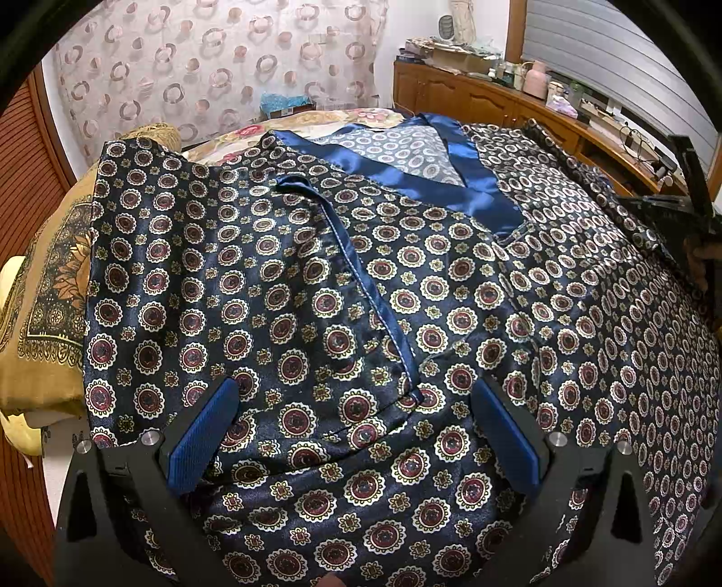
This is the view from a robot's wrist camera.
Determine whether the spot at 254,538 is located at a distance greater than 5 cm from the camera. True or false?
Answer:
true
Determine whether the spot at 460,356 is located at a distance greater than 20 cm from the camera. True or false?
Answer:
false
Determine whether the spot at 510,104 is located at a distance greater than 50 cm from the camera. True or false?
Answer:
true
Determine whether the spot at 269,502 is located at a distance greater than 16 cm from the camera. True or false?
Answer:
false
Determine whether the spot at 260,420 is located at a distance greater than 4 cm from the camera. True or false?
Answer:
true
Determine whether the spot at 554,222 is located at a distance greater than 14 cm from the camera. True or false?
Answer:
true
